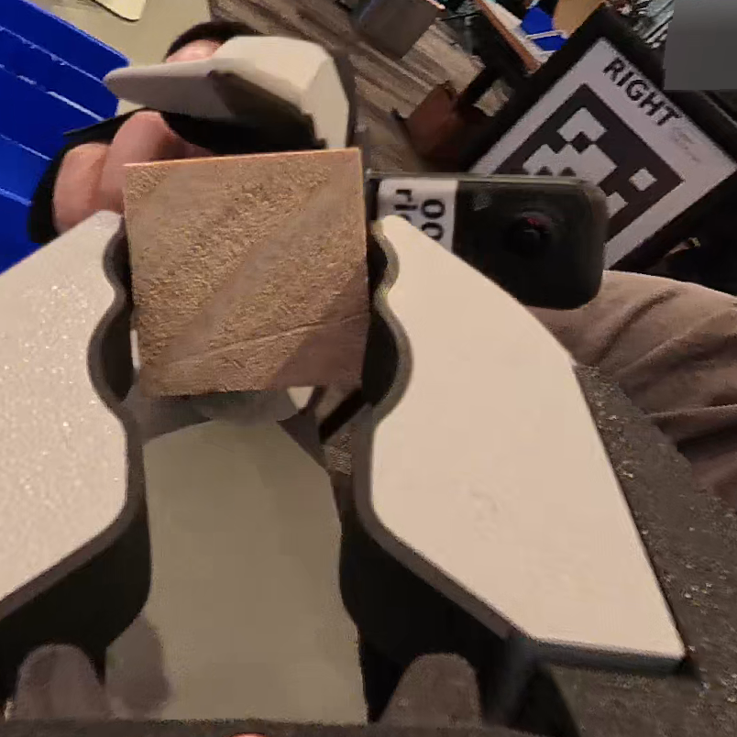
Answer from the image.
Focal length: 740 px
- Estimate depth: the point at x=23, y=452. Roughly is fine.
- Approx. 8 centimeters.
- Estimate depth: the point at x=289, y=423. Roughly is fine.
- Approx. 54 centimeters.
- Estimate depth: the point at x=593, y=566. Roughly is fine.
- Approx. 8 centimeters.
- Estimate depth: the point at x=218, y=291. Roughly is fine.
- Approx. 12 centimeters.
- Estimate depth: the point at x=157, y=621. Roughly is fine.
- Approx. 38 centimeters.
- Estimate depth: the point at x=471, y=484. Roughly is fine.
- Approx. 8 centimeters.
